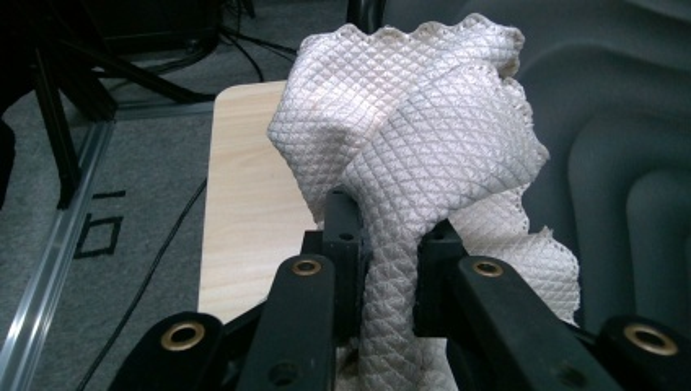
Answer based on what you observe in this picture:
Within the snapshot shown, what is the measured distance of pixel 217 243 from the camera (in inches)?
11.99

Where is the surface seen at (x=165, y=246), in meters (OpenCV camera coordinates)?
(-0.501, 0.142, 0.983)

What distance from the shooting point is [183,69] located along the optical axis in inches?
53.61

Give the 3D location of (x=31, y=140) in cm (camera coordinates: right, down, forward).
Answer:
(-105.4, -18.5, 117.9)

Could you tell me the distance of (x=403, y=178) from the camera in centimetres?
8.5

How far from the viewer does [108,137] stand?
46.87 inches

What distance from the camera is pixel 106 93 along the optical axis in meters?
1.211

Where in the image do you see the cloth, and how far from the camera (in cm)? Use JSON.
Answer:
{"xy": [422, 163], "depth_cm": 8.4}

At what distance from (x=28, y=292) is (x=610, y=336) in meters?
1.249

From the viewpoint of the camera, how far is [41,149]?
3.820ft

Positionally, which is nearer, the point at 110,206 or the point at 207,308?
the point at 207,308

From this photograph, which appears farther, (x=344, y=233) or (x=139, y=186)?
(x=139, y=186)

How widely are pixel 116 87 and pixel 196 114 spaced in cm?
35.4

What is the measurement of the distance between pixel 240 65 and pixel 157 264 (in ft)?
2.661

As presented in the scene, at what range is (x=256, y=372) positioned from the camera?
0.047 meters

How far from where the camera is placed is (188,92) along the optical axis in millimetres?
1233

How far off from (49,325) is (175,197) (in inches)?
17.00

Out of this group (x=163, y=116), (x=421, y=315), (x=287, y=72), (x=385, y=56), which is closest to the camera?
(x=421, y=315)
